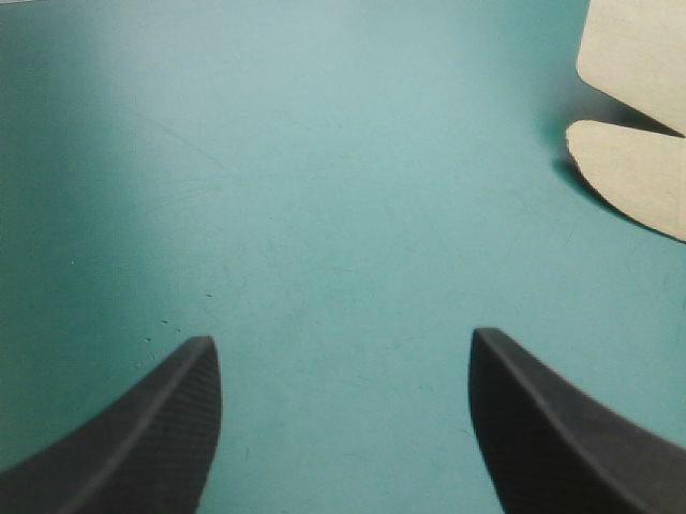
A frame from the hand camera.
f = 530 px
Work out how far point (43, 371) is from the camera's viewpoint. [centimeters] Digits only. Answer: 28.4
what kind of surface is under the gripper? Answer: a smooth, lightly marked flat surface
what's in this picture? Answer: A mostly empty teal-green surface with two flat tan pieces at the upper right and two dark, blurry gripper fingers at the bottom.
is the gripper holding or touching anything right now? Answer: No, there's nothing visible between the fingers.
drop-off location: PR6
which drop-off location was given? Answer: The drop-off location is PR6.
